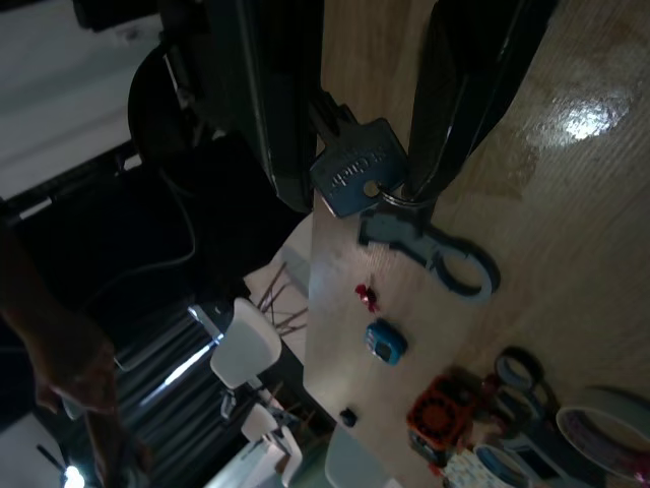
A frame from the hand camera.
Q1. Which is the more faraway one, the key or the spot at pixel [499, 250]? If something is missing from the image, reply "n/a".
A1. spot at pixel [499, 250]

